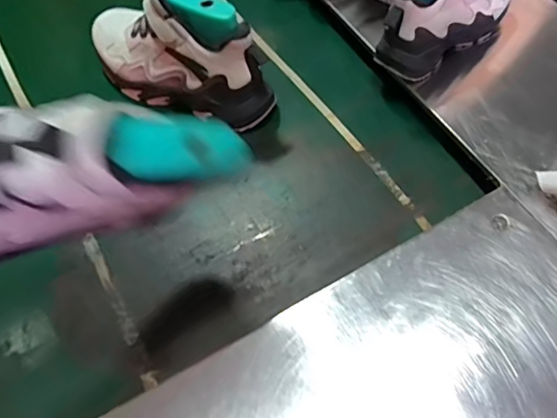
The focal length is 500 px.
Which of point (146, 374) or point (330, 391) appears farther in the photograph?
point (146, 374)

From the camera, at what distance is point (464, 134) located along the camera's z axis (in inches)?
21.90

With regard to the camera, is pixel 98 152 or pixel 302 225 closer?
pixel 98 152

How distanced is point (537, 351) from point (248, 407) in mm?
256

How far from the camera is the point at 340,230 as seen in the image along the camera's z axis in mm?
543

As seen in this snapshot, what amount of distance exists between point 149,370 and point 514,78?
0.532 meters

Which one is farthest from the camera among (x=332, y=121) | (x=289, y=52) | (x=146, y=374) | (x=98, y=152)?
(x=289, y=52)

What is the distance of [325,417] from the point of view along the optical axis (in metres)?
0.420

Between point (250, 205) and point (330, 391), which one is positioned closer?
point (330, 391)

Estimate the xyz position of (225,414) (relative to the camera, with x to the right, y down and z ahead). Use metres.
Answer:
(-0.041, 0.169, 0.440)

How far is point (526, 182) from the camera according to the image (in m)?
0.511

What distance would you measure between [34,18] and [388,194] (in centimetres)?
74.5

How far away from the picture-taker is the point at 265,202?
0.573 m

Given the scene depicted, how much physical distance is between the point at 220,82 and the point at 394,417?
39.8cm

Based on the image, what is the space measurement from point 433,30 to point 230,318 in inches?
15.61

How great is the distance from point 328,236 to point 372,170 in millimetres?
104

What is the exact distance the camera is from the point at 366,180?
0.576 metres

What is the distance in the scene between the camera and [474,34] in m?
0.619

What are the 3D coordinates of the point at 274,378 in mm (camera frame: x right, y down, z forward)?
(-1, 145, 446)

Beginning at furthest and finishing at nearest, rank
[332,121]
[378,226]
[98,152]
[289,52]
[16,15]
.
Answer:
[16,15], [289,52], [332,121], [378,226], [98,152]

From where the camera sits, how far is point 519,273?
46.1 centimetres

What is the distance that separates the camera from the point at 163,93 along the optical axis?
652mm

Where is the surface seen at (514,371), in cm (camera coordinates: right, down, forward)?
(20.7, 14.4, 41.9)
